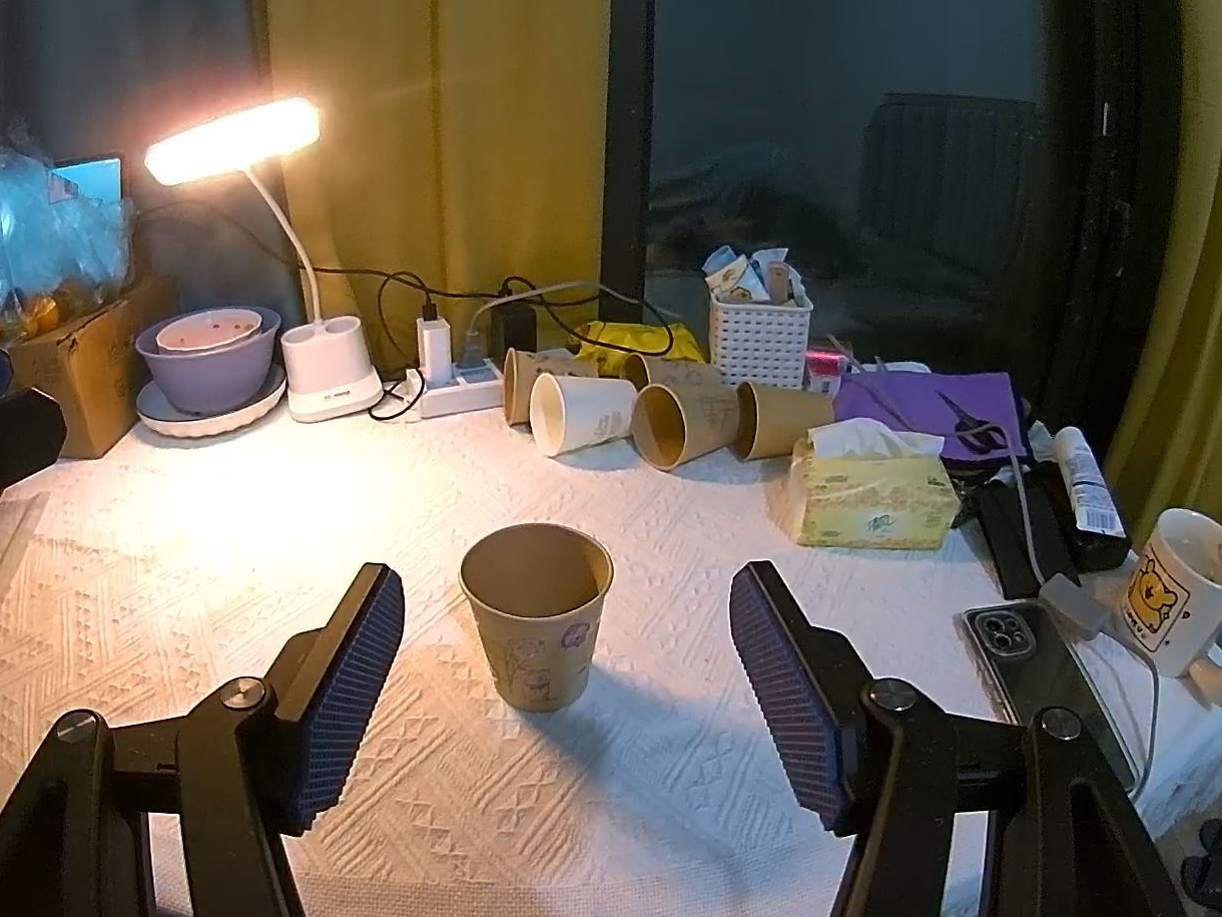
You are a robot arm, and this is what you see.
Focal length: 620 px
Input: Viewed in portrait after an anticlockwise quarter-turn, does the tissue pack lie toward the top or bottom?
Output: Top.
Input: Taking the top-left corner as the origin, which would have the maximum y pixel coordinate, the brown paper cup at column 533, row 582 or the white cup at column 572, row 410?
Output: The brown paper cup.
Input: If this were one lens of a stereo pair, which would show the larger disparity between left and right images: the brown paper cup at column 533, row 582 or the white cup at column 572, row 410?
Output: The brown paper cup.
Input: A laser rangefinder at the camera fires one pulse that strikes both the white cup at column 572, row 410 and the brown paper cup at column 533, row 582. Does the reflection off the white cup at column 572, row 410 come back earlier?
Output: No.
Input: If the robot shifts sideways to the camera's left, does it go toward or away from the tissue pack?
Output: Away from.
